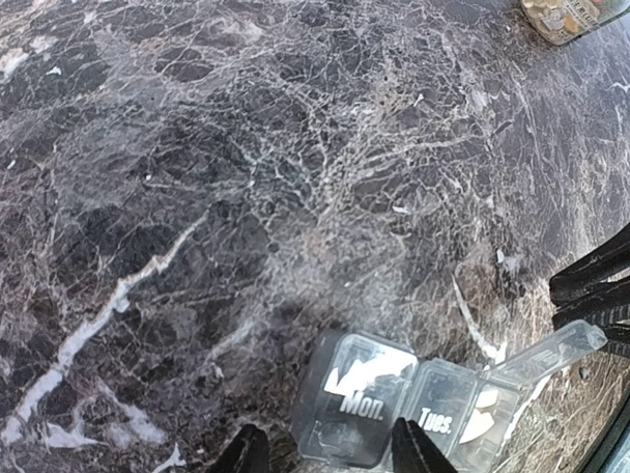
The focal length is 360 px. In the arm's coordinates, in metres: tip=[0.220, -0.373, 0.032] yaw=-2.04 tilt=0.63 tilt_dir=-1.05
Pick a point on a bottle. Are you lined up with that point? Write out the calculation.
Bottle: pixel (561, 21)
Where the gripper would land, going straight down: (331, 439)
Offset right in the image ≈ 0.167 m
Offset up in the image ≈ 0.209 m
Image right, in the arm's axes = (cos(yaw), sin(yaw)) = (cos(-2.04), sin(-2.04)) = (-0.452, -0.892)
Image up, in the arm's axes = (-sin(yaw), cos(yaw)) = (0.892, -0.452)
Move = offset right · image right + offset up · image up = 0.167 · (-0.452, -0.892) + 0.209 · (0.892, -0.452) = (0.111, -0.243) m
Target = tip + move = (0.220, -0.373) + (0.111, -0.243) = (0.331, -0.616) m
Length of the move = √(0.111² + (-0.243)²) = 0.267 m
Lined up (within 0.02 m)? 0.267 ≥ 0.02, so no
